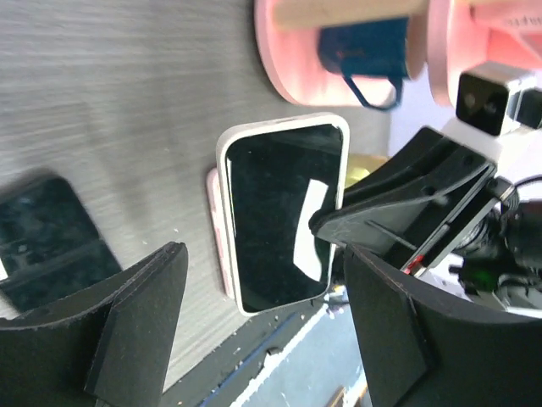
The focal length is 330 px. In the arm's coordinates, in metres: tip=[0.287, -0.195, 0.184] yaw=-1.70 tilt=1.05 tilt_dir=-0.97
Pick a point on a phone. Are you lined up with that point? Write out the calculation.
Phone: at (281, 167)
Spot straight below the gripper: (86, 192)
Offset right in the image: about 0.043 m
Offset up in the image: about 0.028 m
Image right, in the arm's axes = (cos(yaw), sin(yaw)) = (cos(-1.70), sin(-1.70)) = (-0.129, -0.992)
Image up, in the arm's axes = (-sin(yaw), cos(yaw)) = (0.992, -0.129)
Move = offset right * image right + offset up * image up = 0.043 * (-0.129, -0.992) + 0.028 * (0.992, -0.129) = (0.022, -0.046) m
New position = tip + move = (0.287, -0.195) + (0.022, -0.046) = (0.309, -0.241) m
Length of the move = sqrt(0.022^2 + (-0.046)^2) = 0.051 m
Lined up (within 0.02 m)? 0.051 >= 0.02, so no
